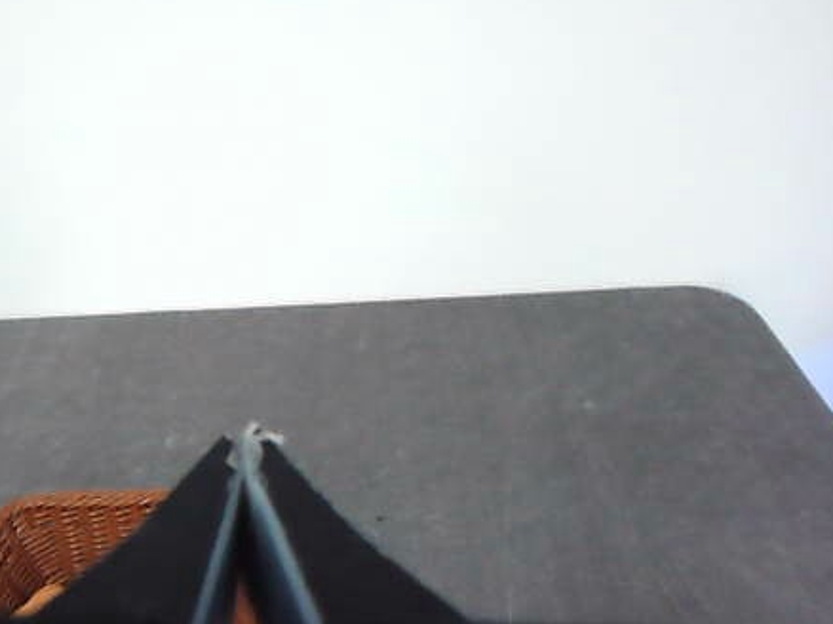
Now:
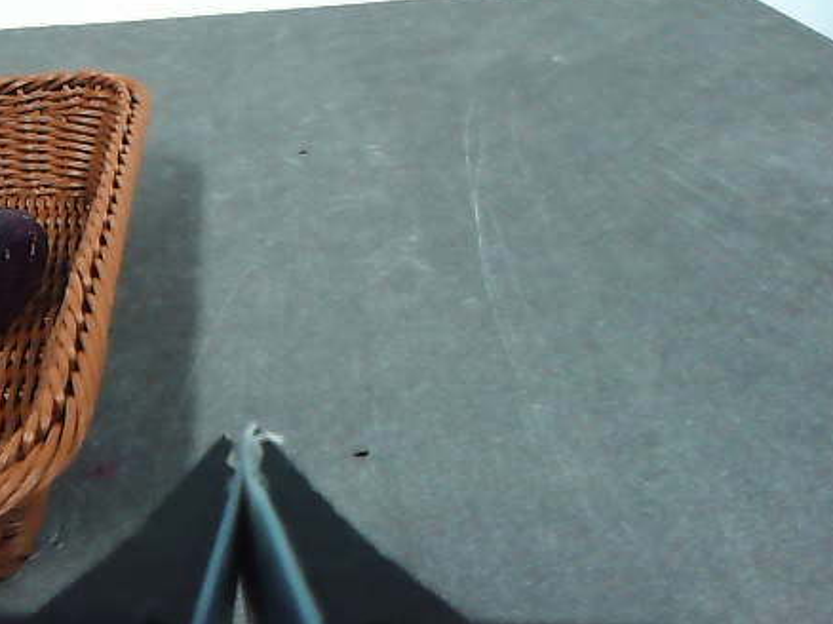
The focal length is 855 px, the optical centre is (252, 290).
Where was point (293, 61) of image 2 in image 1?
[380, 388]
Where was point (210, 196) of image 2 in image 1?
hidden
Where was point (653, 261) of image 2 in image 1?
out of view
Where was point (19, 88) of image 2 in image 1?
hidden
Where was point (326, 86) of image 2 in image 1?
[406, 430]
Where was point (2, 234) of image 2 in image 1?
out of view
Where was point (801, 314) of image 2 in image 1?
out of view
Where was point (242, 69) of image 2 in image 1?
[339, 396]
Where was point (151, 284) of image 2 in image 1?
out of view
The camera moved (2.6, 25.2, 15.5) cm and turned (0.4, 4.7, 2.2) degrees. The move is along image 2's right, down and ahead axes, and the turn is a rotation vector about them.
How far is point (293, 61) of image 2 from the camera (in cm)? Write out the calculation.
Same point in image 1: (380, 388)
Lens distortion: small
Without the rotation = (380, 388) rotated by (-0.4, -4.7, -2.2) degrees = (313, 390)
Disparity in y = 390 - 61 = 329 px
Pixels from centre = 390 - 290 = 100 px
Depth = (focal length × move down - pixels from centre × move ahead) / disparity = (855 × 25.2 - 100 × 15.5) / 329 = (21546 - 1550) / 329 = 19996 / 329 = 60.8 cm
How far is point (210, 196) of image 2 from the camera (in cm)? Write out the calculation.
Same point in image 1: hidden, so can't triangulate
Estimated depth ≈ 44.9 cm
